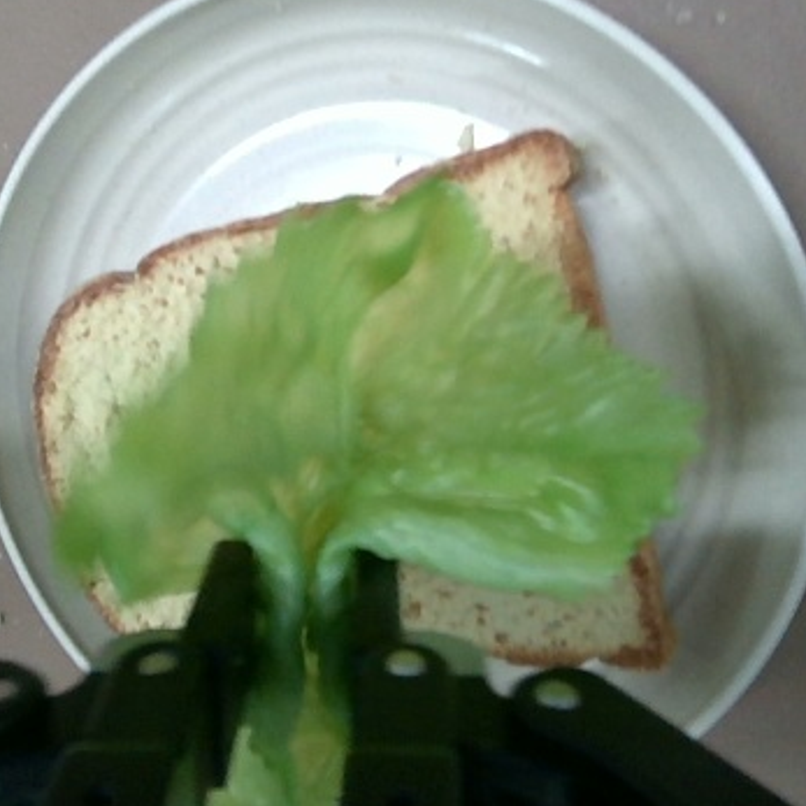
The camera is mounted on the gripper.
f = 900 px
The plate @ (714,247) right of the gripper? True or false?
true

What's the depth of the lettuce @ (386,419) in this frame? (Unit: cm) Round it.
15

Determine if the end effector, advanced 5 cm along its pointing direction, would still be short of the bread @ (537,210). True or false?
false

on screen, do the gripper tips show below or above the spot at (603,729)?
above

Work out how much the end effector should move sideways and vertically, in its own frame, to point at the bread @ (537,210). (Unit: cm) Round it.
right: 5, up: 7

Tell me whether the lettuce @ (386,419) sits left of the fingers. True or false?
false

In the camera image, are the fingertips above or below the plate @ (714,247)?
below

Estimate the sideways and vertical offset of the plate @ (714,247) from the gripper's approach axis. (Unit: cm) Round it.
right: 8, up: 6

